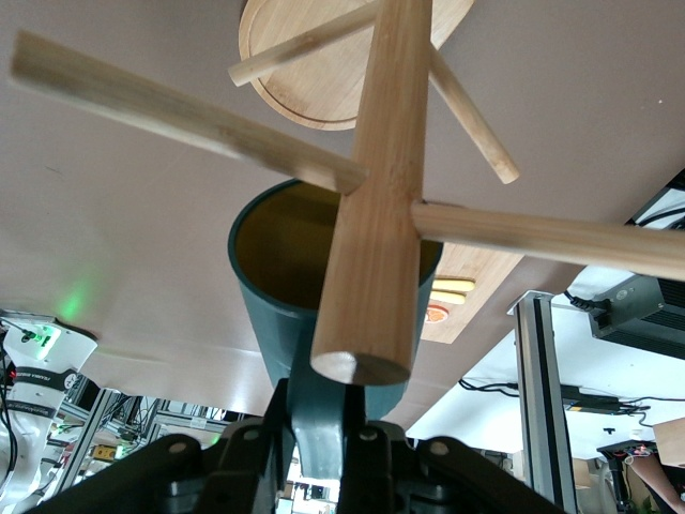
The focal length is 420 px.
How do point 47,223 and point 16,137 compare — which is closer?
point 16,137

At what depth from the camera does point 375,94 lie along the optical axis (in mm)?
136

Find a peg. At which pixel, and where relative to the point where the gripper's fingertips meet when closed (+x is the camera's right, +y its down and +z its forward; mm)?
(170,108), offset (-25, -93, -82)

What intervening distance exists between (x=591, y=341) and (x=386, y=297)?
0.77 metres

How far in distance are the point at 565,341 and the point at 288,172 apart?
766mm

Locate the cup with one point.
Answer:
(273,289)

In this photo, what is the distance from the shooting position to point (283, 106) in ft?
1.24

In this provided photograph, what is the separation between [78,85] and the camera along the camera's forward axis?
72 millimetres

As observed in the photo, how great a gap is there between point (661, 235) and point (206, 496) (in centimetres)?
10.6

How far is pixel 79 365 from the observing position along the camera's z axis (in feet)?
3.50

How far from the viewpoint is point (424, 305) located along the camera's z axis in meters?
0.14

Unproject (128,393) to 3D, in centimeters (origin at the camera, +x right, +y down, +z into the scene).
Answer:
(-86.9, 52.8, 165.0)

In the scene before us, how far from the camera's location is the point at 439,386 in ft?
3.37

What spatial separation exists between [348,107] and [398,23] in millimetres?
218

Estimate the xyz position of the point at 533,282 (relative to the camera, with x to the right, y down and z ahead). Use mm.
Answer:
(260, 28, 573)

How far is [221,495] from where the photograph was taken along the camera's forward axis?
0.281ft

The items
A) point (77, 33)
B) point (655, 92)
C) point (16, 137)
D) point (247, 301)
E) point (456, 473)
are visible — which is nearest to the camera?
point (456, 473)

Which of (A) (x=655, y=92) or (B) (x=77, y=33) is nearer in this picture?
(A) (x=655, y=92)

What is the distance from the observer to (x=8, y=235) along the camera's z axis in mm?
675
